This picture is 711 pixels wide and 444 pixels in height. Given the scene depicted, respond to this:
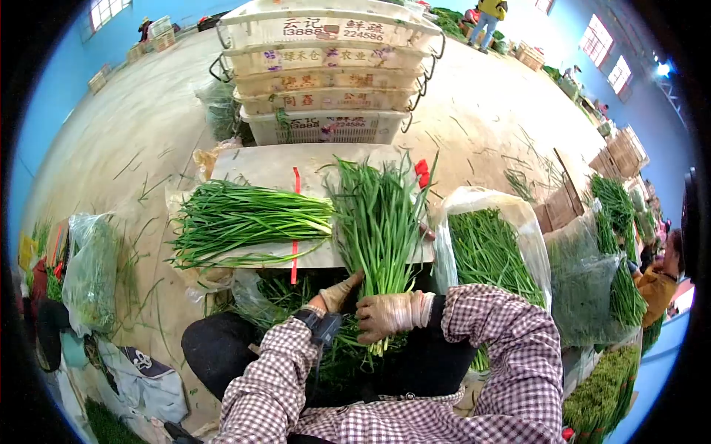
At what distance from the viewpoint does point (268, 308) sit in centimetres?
60.2

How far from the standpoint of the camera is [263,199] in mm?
563

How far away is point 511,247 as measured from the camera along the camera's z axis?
0.667 metres

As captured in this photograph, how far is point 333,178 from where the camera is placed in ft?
2.175

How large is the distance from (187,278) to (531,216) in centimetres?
125.0

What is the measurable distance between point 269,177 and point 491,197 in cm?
70.4

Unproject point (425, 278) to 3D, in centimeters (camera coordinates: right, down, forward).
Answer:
(21.2, 15.1, 64.6)

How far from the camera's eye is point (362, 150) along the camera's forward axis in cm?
73.4

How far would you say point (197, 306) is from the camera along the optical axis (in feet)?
2.383

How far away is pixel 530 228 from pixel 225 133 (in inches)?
56.57

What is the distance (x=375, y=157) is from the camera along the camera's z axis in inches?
28.27

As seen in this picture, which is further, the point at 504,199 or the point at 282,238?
the point at 504,199

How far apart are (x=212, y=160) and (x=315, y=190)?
19.98 inches

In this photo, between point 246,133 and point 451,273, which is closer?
point 451,273

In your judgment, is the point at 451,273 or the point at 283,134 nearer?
the point at 451,273

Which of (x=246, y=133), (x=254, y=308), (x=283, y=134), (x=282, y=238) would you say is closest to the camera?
(x=282, y=238)

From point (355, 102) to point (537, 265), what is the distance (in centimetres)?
88.6

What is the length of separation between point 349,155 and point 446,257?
17.17 inches

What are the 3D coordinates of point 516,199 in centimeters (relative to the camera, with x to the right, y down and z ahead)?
(53.5, -9.1, 60.7)

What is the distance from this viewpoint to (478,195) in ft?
2.056

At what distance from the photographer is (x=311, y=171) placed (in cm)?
67.1

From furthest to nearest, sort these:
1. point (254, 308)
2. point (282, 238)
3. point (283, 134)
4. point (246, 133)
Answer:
point (246, 133) > point (283, 134) > point (254, 308) > point (282, 238)

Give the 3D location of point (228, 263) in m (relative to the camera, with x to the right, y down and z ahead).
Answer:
(-0.335, 0.094, 0.535)
